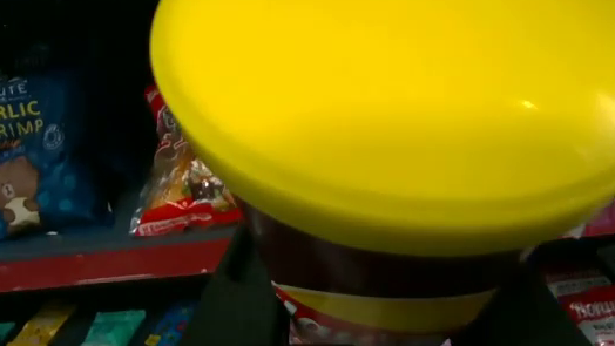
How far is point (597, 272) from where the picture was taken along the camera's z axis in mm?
704

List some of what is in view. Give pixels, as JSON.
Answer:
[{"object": "yellow-lidded can", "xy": [413, 93]}]

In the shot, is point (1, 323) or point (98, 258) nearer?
point (98, 258)

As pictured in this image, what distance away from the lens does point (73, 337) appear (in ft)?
3.180

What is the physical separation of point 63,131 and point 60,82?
0.264 ft

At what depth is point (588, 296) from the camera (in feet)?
2.139

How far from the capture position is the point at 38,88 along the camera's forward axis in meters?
0.593

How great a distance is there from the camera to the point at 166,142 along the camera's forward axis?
1.853 feet

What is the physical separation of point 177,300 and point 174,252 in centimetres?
54.4

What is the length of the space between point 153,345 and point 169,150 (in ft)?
1.830

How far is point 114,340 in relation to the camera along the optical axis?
889 millimetres

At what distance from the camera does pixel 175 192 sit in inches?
20.04

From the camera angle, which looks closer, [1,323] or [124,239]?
[124,239]

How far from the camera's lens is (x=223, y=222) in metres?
0.485

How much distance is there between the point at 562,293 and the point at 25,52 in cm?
107.0

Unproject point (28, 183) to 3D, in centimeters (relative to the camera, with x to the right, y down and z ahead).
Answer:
(-39.8, 1.6, 57.0)

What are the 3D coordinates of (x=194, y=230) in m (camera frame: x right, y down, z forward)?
(-0.144, 0.075, 0.498)
